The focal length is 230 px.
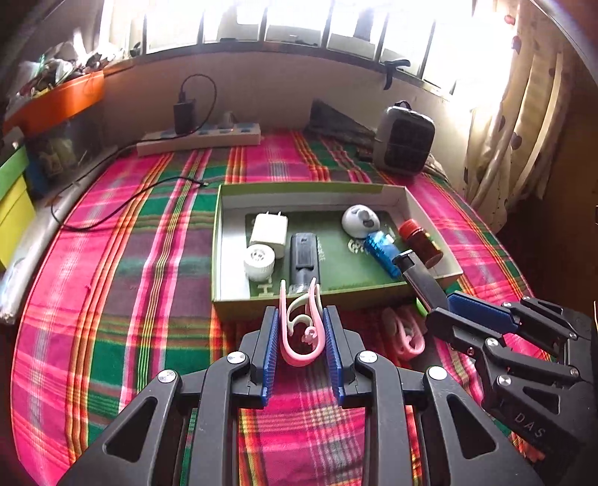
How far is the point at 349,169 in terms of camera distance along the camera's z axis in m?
0.379

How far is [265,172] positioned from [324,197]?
0.108m

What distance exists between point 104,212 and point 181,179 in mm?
126

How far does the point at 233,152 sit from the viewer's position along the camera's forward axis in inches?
14.66

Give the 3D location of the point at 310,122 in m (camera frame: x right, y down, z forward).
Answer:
(0.027, -0.316, 0.489)

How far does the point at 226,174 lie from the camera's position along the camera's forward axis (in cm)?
31.0

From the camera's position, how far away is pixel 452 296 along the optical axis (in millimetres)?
134

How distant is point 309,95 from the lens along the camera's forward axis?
0.439m

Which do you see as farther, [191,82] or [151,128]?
[151,128]

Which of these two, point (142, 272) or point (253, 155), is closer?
point (142, 272)

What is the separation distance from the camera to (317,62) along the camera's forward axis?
382mm

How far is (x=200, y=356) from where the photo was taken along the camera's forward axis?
147 mm

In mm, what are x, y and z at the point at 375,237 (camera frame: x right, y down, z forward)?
(81, -17, 235)

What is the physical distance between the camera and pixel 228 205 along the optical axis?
0.832ft

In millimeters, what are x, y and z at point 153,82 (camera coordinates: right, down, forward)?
(-325, -384, 328)

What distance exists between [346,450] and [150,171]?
435mm

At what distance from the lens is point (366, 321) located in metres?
0.188

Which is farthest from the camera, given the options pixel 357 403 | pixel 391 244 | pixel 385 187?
pixel 385 187

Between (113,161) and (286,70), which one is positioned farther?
(286,70)

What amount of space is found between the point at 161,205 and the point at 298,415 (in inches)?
10.79

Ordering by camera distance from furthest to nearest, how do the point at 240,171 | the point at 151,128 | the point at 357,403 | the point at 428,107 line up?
1. the point at 428,107
2. the point at 151,128
3. the point at 240,171
4. the point at 357,403

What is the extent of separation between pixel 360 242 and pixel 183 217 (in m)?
0.204

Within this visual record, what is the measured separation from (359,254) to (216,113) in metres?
0.448
